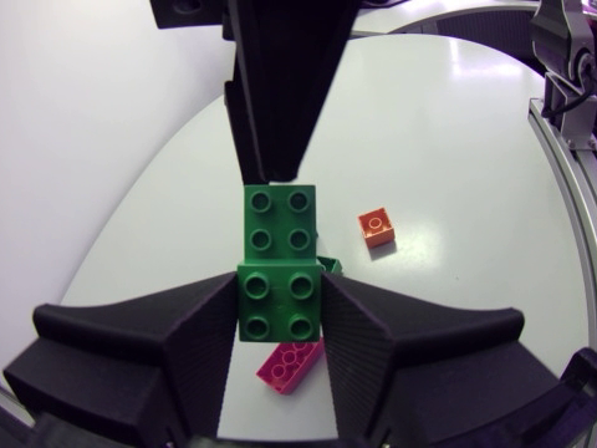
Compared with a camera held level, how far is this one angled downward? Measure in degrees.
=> 46°
